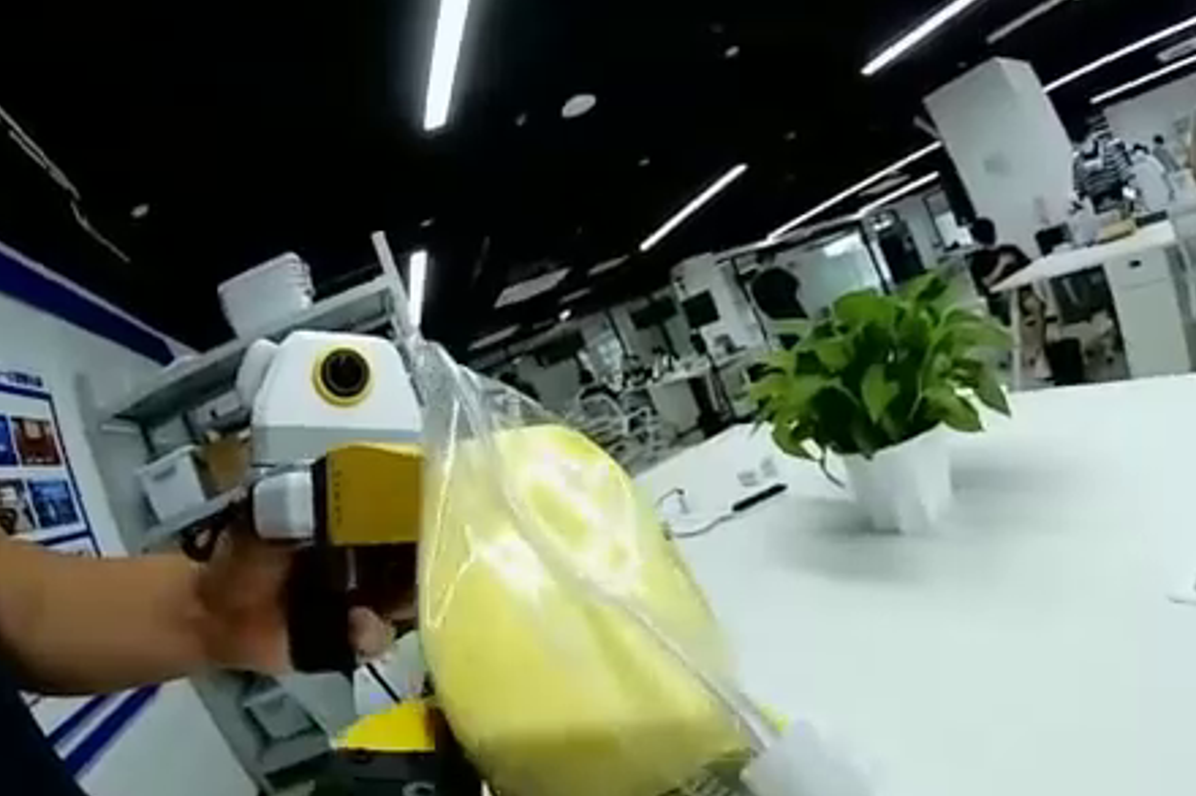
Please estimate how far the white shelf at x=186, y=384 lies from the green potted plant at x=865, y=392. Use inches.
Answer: 103.5
